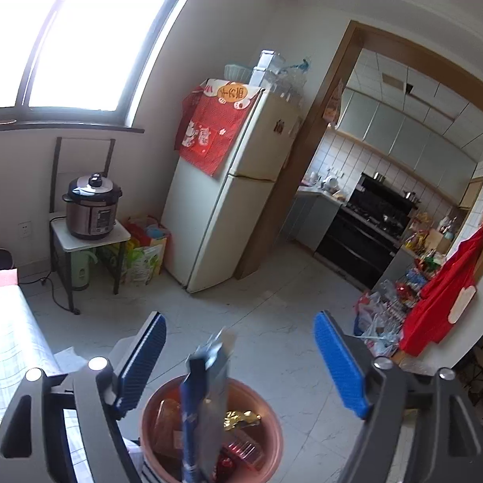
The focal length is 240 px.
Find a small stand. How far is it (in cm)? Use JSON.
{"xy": [73, 238], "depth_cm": 97.7}
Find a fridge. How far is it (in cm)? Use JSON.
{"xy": [225, 189], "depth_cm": 129.8}
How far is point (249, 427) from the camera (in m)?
0.413
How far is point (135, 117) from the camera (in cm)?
117.7
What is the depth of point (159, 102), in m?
1.220
